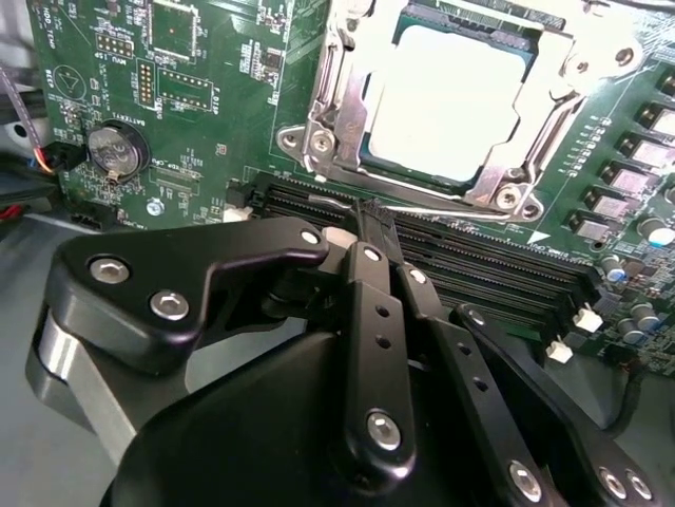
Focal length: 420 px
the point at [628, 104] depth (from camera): 0.131 m
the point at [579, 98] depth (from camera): 0.128 m
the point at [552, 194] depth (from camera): 0.152 m
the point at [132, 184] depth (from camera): 0.175 m
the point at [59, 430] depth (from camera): 0.121 m
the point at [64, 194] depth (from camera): 0.184 m
